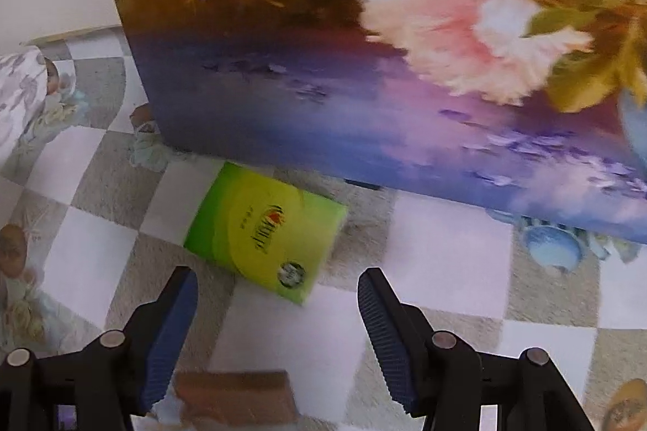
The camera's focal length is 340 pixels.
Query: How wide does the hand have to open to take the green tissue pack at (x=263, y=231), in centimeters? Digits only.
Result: 6.4
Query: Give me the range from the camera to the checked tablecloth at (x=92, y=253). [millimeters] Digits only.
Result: 187
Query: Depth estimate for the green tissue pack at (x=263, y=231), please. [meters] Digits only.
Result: 0.147
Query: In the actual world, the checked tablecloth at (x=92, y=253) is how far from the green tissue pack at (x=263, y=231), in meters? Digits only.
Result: 0.118
